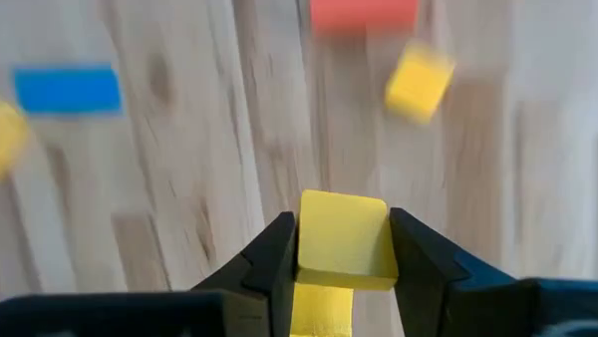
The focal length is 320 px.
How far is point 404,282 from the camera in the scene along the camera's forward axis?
0.082 m

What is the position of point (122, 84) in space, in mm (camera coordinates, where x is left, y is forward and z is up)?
(136, 251, 65)

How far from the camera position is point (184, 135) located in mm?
248

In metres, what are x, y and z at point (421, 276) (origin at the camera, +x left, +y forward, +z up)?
(-0.028, 0.072, -0.024)

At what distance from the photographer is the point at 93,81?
0.245 metres

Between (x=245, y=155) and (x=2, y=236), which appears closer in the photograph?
(x=245, y=155)

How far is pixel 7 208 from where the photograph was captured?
0.292 meters

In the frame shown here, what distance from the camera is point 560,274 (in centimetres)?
21.4

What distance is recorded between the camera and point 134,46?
0.799 feet

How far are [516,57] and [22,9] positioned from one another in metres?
0.360

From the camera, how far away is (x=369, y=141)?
22.3 cm

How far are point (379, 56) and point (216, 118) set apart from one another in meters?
0.123

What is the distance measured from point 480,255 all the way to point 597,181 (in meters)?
0.085

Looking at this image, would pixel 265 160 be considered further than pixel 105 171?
No

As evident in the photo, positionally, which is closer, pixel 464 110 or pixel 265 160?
pixel 464 110

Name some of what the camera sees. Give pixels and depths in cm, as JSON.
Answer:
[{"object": "small yellow block", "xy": [344, 237], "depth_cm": 9.5}]

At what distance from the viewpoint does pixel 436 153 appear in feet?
0.708
